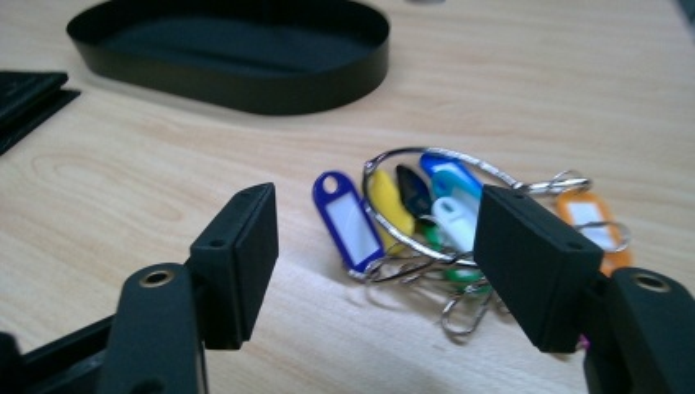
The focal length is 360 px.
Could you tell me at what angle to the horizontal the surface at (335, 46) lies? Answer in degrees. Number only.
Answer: 2
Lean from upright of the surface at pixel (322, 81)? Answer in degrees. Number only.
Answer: 4
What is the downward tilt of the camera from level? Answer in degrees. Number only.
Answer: 45
